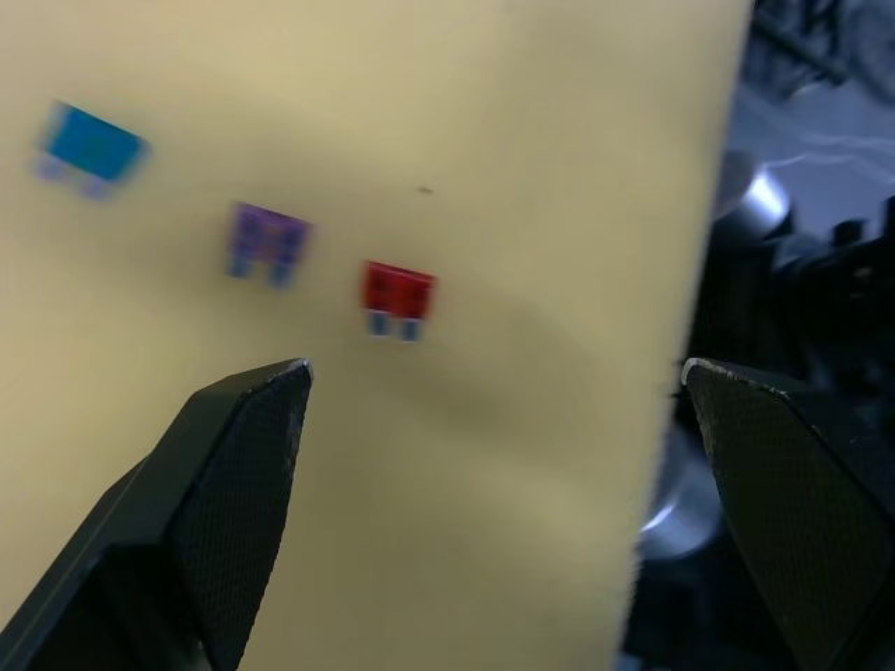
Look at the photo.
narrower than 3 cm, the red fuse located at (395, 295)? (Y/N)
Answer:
Y
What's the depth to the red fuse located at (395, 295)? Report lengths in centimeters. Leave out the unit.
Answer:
14.6
